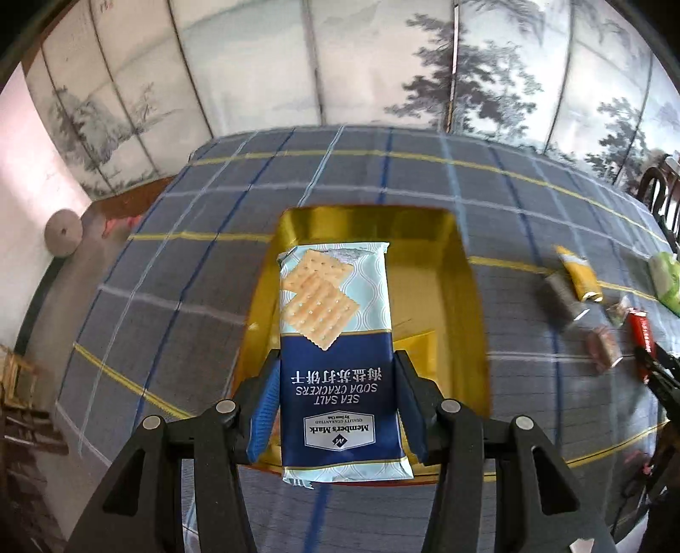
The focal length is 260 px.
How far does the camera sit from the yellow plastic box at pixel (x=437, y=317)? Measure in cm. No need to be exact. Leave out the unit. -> 23
